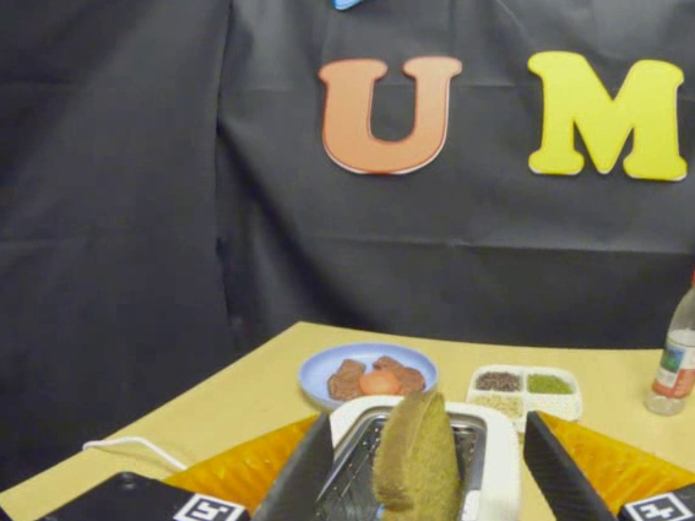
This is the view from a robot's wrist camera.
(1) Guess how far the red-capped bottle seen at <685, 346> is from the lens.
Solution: 34.4 centimeters
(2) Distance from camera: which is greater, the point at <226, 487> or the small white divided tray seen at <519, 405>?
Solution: the small white divided tray seen at <519, 405>
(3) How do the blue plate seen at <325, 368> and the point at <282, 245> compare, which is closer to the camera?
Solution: the blue plate seen at <325, 368>
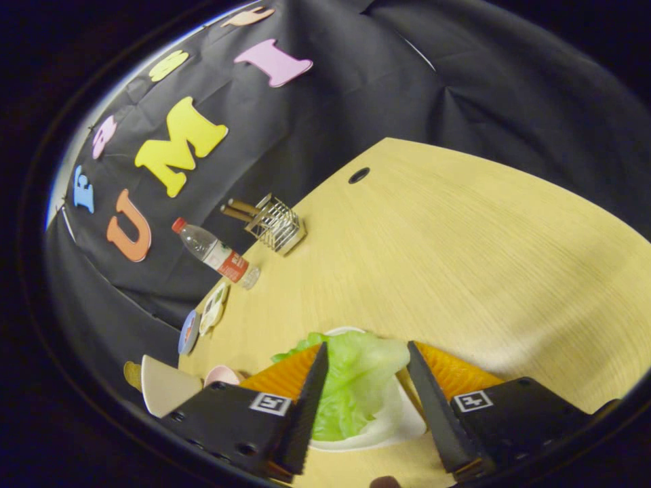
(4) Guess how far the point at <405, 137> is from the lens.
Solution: 67.0 centimeters
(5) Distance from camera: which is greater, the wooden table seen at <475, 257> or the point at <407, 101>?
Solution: the point at <407, 101>
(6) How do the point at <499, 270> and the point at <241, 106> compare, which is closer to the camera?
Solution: the point at <499, 270>
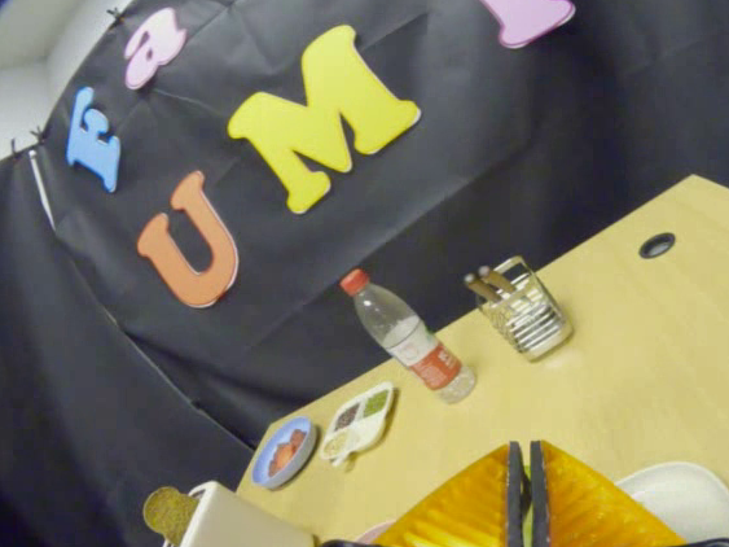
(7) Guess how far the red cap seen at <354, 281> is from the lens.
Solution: 51.0 centimeters
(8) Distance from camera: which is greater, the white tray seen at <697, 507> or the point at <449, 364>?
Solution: the point at <449, 364>
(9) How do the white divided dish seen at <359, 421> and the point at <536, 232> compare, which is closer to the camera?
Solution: the white divided dish seen at <359, 421>
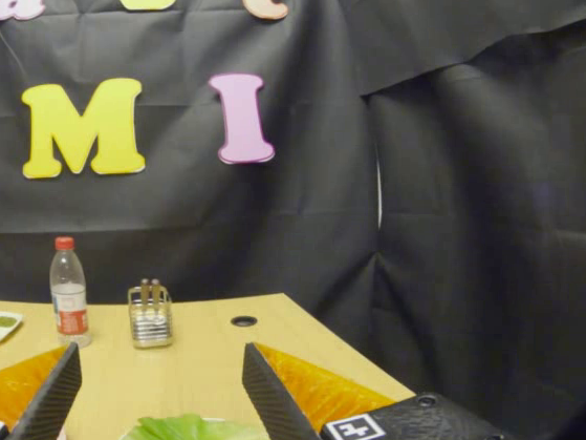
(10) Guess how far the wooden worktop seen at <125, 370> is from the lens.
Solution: 43.4 centimeters
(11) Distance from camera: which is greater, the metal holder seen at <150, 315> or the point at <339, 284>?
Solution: the point at <339, 284>
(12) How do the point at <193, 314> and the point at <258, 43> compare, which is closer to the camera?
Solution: the point at <193, 314>
